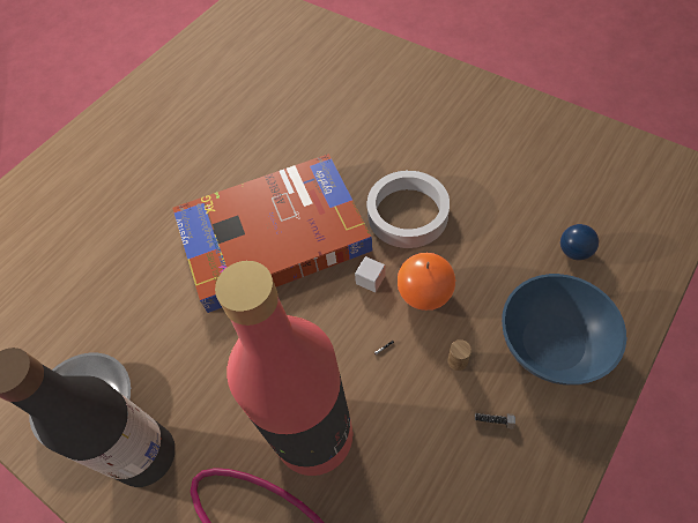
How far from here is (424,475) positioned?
525 millimetres

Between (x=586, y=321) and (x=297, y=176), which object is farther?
(x=297, y=176)

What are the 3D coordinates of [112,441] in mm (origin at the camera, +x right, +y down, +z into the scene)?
(-182, 139, 440)

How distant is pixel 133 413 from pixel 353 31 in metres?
0.646

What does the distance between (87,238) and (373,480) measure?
44.6 cm

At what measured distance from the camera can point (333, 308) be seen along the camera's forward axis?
2.039 ft

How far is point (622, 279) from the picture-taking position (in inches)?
24.24

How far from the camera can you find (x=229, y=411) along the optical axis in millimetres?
570

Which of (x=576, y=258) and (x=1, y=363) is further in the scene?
(x=576, y=258)

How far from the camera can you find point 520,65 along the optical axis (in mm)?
1905

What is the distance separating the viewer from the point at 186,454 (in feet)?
1.806

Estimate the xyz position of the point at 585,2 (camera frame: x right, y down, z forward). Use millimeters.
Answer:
(857, -939, 2052)

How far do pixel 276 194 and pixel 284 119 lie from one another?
155 millimetres

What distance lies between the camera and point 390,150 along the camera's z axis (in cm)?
73.5

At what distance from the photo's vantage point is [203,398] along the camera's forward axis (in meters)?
0.578

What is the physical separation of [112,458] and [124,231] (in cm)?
32.1

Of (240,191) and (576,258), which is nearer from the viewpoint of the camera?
(576,258)
